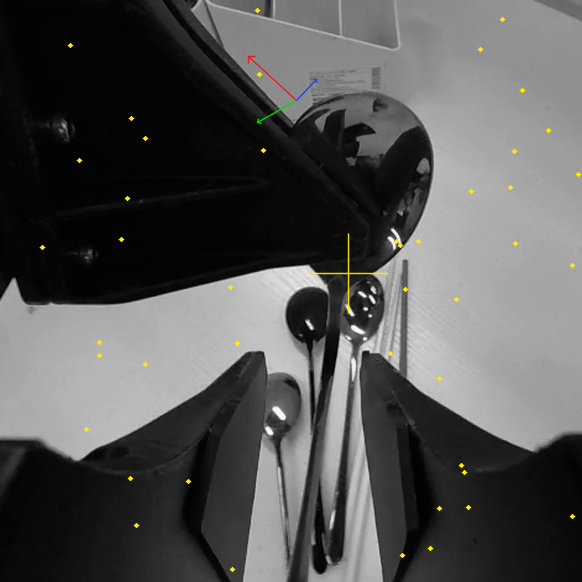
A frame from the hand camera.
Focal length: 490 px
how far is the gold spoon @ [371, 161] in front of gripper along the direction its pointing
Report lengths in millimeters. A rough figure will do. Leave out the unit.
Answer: 24
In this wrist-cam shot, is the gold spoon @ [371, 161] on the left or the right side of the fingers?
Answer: right
